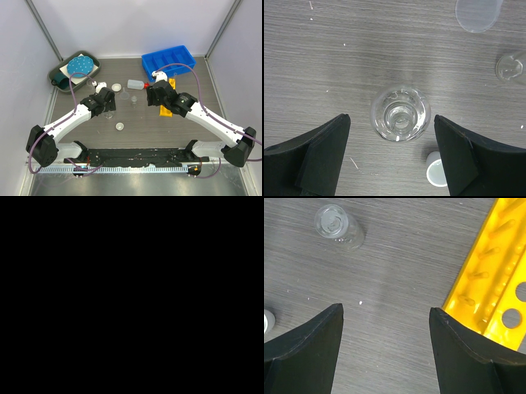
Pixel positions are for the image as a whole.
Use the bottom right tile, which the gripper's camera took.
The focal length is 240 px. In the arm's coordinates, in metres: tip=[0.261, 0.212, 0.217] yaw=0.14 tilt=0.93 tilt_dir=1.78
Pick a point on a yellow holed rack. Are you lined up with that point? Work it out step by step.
Yellow holed rack: at (523, 272)
Where the gripper would land if it went straight down: (401, 303)
Offset right in the image ~ 0.132 m
Offset up in the image ~ 0.036 m
Image right, in the arm's axes = (cos(yaw), sin(yaw)) = (cos(0.14), sin(0.14)) = (0.990, 0.140)
Image up, in the arm's axes = (-sin(yaw), cos(yaw)) = (-0.140, 0.990)
Move = offset right * image right + offset up * image up = 0.132 * (0.990, 0.140) + 0.036 * (-0.140, 0.990) = (0.126, 0.054) m
Goal = tip + move = (0.261, 0.212) + (0.126, 0.054) = (0.387, 0.266) m
Length of the move = sqrt(0.126**2 + 0.054**2) = 0.137 m
Lined up (within 0.02 m)? 0.137 >= 0.02, so no
